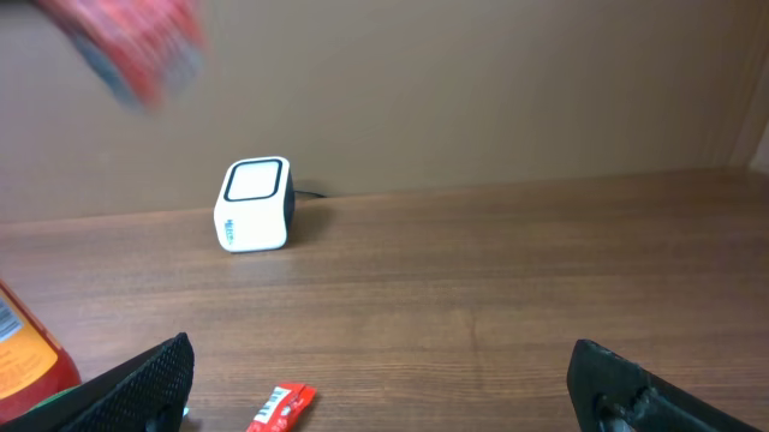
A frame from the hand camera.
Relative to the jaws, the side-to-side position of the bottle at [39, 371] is nine inches left.
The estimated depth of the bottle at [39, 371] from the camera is eleven inches.
